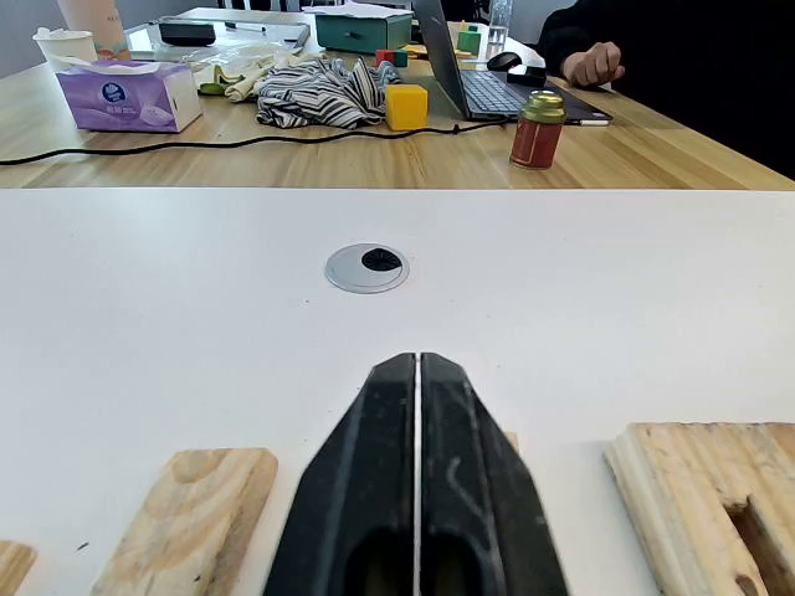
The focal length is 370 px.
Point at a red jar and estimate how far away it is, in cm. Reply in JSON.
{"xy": [542, 117], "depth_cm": 43.0}
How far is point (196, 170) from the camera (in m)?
0.408
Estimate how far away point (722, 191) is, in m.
0.404
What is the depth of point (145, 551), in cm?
12.2
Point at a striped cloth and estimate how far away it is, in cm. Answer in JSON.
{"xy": [316, 92], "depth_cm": 52.8}
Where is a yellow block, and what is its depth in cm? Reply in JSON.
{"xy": [406, 99], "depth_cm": 52.4}
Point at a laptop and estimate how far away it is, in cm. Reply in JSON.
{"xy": [481, 93], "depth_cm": 67.4}
